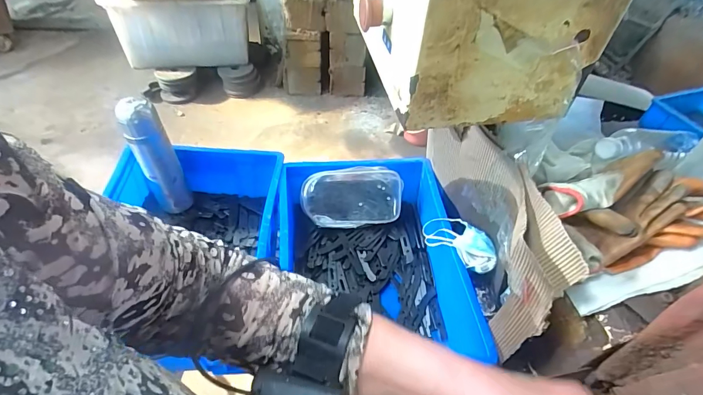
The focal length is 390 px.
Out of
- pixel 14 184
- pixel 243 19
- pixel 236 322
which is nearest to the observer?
pixel 14 184

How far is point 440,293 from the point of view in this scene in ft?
2.320

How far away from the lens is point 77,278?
0.189 metres

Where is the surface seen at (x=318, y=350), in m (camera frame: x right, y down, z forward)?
(-0.024, 0.112, 0.283)

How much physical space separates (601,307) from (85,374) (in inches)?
19.36

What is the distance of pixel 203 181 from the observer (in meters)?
0.827

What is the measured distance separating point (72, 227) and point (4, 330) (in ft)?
0.194

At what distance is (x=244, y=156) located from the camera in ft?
2.624

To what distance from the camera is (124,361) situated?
183 millimetres

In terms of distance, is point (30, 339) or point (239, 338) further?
point (239, 338)

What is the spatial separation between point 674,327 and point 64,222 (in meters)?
0.524

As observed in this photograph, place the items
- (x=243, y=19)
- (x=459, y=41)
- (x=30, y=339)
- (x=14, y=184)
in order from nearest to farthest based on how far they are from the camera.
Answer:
(x=30, y=339)
(x=14, y=184)
(x=459, y=41)
(x=243, y=19)

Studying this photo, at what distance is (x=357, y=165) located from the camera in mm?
773

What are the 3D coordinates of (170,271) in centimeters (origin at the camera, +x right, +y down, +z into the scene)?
(-11.8, 4.8, 25.2)

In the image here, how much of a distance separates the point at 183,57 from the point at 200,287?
208.1 cm

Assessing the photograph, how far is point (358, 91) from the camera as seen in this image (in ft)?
7.490

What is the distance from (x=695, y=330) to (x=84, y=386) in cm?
51.2

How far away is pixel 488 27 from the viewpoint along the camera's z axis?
355mm

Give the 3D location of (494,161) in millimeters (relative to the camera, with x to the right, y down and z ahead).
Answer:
(207, -52, 561)

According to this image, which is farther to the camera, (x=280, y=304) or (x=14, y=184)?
(x=280, y=304)

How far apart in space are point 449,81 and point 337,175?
1.333 ft

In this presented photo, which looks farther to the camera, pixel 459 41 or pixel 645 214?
pixel 645 214

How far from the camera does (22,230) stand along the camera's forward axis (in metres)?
0.166
